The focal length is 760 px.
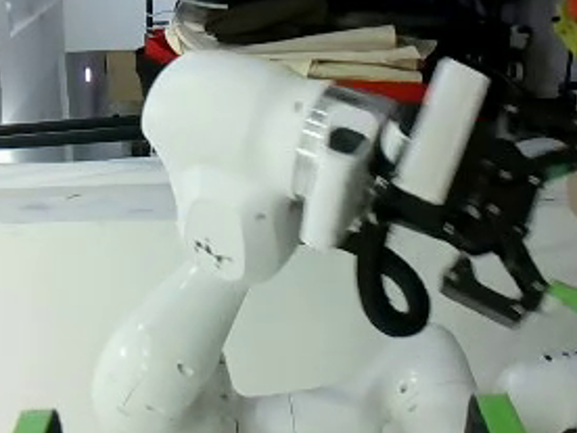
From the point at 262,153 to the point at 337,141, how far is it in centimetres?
6.5

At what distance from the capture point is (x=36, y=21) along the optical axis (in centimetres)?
483.0

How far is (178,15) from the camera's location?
1.81 meters

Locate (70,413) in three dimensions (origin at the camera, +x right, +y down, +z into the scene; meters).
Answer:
(-0.607, 0.551, 2.012)

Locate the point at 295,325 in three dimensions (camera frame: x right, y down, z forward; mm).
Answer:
(20, 290, 2013)

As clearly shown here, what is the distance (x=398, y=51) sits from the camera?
1913 mm

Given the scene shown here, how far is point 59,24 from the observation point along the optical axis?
5616 millimetres

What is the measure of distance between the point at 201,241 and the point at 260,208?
6.6 centimetres

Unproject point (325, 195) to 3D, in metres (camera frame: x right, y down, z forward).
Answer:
(0.023, -0.013, 0.468)

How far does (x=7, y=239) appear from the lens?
182.4 centimetres

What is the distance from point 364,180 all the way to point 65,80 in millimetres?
5667

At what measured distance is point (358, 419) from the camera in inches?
35.93

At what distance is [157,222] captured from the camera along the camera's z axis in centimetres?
184.8

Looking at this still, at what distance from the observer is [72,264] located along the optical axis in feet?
6.11

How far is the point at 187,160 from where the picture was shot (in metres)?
0.54
